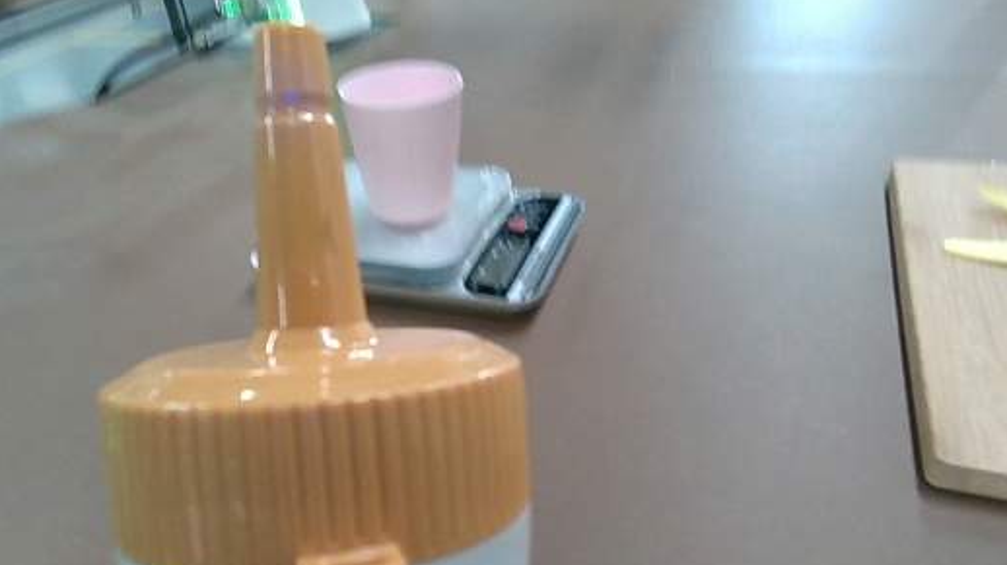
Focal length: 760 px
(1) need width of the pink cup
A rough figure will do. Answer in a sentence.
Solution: The physical width of the pink cup comes out to 66 mm.
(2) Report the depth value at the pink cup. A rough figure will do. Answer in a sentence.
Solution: Along the camera's viewing axis, the pink cup is 428 mm out.
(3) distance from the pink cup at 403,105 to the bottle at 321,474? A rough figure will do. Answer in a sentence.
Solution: Measured in 3D, the distance from the pink cup at 403,105 to the bottle at 321,474 is 398 mm.
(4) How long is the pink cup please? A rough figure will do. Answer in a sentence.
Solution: Tip to tip, the pink cup measures about 105 mm.
